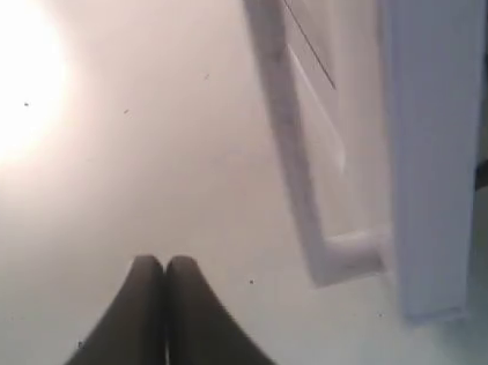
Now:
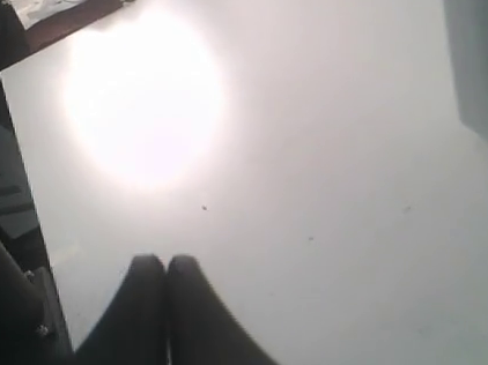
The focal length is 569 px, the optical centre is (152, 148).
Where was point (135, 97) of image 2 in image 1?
out of view
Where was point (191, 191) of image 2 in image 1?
[13, 95]
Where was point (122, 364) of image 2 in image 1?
on the gripper
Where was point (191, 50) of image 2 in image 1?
out of view
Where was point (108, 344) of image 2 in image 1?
on the gripper
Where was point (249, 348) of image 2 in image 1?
on the gripper
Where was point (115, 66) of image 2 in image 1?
out of view
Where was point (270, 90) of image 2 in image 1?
[90, 5]
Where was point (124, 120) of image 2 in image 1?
out of view
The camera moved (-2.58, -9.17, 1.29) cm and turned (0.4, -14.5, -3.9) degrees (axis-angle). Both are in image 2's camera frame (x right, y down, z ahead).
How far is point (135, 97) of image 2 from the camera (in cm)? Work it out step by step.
Match in image 1: out of view, so can't triangulate
Depth by eye: about 72.2 cm
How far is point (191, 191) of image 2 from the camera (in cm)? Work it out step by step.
Match in image 1: (13, 95)
Lens distortion: small
With the camera's turn undone = (13, 95) rotated by (-0.4, 14.5, 3.9) degrees = (163, 96)
Disparity in y = 96 - 191 = -95 px
Pixels from centre = 96 - 148 = -52 px
Depth = (focal length * move down - pixels from centre * move ahead) / disparity = (569 * (-9.17) - (-52) * 1.29) / (-95) = (-5217.73 - (-67.08)) / (-95) = -5150.65 / (-95) = 54.2 cm
